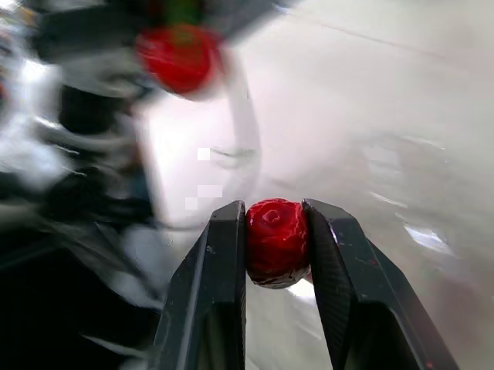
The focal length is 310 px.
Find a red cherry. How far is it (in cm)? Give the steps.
Position in the image: (276, 221)
Opposite edges: (277, 199), (277, 288)
Size in pixels = 288 - 199 = 89 px
Real size ≈ 2.6 cm
Distance from the camera = focal length × real size / size in pixels = 310 × 2.6 / 89 = 9.1 cm
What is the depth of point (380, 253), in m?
0.066
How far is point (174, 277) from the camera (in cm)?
6.4
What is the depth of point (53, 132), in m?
0.243
